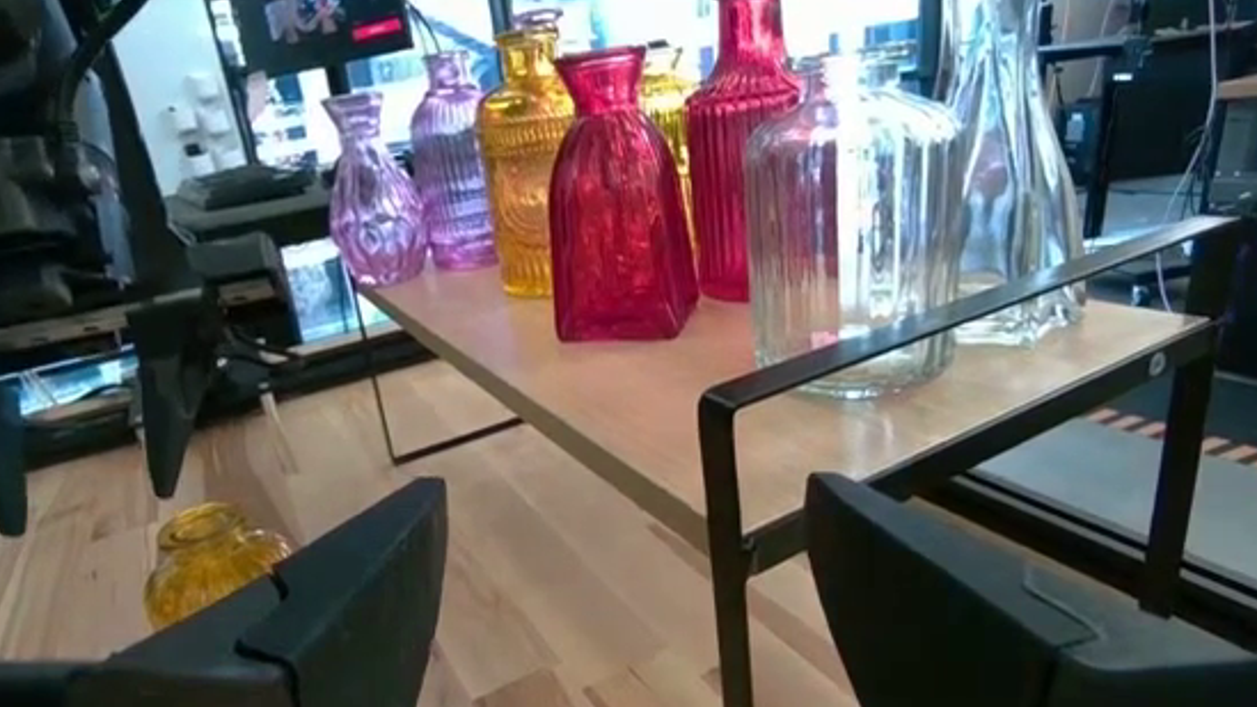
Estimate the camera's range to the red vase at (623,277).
11.6 inches.
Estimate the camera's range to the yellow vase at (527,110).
14.1 inches.
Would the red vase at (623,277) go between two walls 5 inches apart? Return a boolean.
True
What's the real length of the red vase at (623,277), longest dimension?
4.3 inches.
